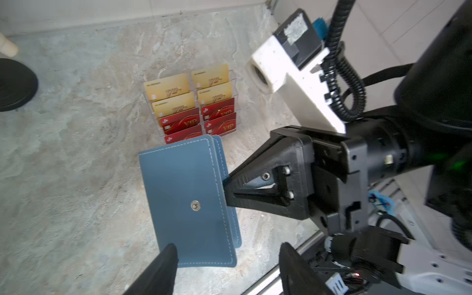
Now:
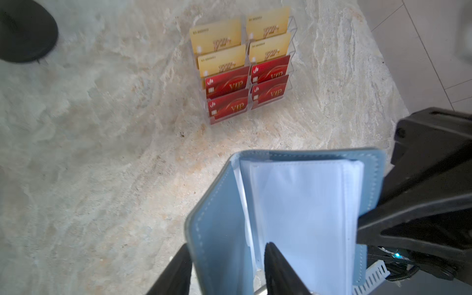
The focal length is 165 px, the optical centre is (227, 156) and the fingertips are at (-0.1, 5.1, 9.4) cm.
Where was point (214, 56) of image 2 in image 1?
[167, 101]
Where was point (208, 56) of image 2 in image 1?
[161, 102]
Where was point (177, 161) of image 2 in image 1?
[138, 190]
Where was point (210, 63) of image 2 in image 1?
[163, 107]
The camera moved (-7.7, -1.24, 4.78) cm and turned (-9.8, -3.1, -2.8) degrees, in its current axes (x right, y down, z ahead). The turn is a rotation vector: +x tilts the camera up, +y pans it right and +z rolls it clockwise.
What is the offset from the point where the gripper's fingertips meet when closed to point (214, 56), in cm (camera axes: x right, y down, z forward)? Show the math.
Same point in image 1: (167, 101)
Lens distortion: small
Corrected for the turn = (167, 101) rotated by (9.8, 3.1, 2.8) degrees = (176, 66)
Parallax in x = 176 - 214 = -38 px
Pixels from centre = 176 - 227 = -51 px
Depth = (focal length * move right - pixels from centre * move ahead) / parallax = (165 * (-7.7) - (-51) * 4.78) / (-38) = (-1270.5 - (-243.78)) / (-38) = -1026.72 / (-38) = 27.0 cm
Right of the camera ≈ -2.1 cm
Down from the camera ≈ -15.5 cm
From the fingertips = (right, down, depth) - fingertips = (-2.1, -15.5, 27.0) - (-0.1, 5.1, 9.4) = (-2.0, -20.6, 17.6) cm
Would closing now pinch that exact spot? no
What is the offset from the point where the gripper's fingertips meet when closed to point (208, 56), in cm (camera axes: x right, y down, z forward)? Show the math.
Same point in image 1: (161, 102)
Lens distortion: small
Corrected for the turn = (161, 102) rotated by (9.8, 3.1, 2.8) degrees = (170, 67)
Parallax in x = 170 - 208 = -38 px
Pixels from centre = 170 - 227 = -57 px
Depth = (focal length * move right - pixels from centre * move ahead) / parallax = (165 * (-7.7) - (-57) * 4.78) / (-38) = (-1270.5 - (-272.46)) / (-38) = -998.04 / (-38) = 26.3 cm
Right of the camera ≈ -3.1 cm
Down from the camera ≈ -15.0 cm
From the fingertips = (right, down, depth) - fingertips = (-3.1, -15.0, 26.3) - (-0.1, 5.1, 9.4) = (-3.0, -20.1, 16.9) cm
Would closing now pinch that exact spot? no
